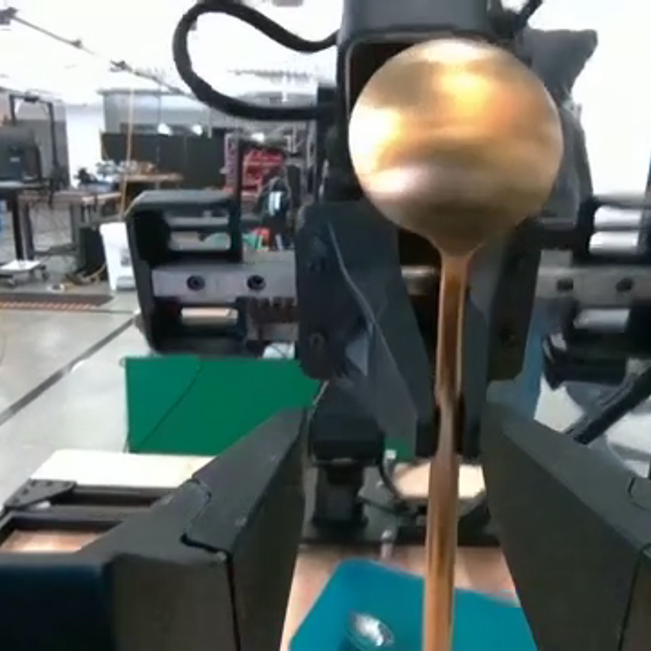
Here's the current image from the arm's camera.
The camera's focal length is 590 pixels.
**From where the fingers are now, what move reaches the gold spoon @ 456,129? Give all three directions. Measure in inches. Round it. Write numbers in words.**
right: zero inches, up: two inches, forward: one inch

